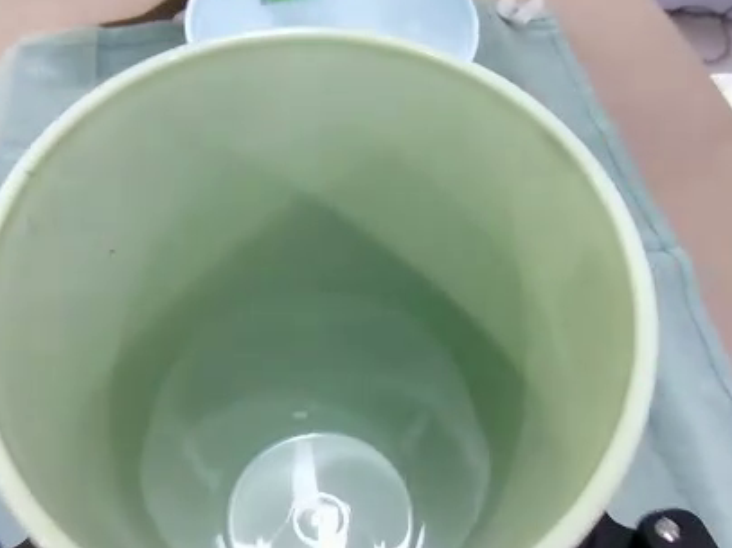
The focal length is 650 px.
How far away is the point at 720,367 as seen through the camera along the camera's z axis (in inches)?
11.10

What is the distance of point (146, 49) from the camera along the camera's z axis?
355mm

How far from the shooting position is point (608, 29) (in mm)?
410

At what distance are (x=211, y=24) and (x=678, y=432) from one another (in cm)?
26.4

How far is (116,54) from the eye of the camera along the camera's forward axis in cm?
34.9

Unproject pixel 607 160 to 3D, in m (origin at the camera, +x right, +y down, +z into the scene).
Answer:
(0.134, -0.062, 0.344)

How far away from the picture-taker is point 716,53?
68.83 inches

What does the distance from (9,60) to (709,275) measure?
16.22 inches

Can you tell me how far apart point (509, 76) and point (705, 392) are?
0.692 ft

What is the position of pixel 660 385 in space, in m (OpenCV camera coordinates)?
(0.131, 0.050, 0.268)

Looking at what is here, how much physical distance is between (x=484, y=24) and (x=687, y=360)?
239 mm

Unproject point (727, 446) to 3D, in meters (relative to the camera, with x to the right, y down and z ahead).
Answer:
(0.165, 0.080, 0.260)

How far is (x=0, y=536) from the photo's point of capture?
0.213 metres

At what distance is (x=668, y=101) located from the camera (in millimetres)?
376

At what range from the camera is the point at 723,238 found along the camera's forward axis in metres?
0.324

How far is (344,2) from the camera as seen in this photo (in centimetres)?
28.0
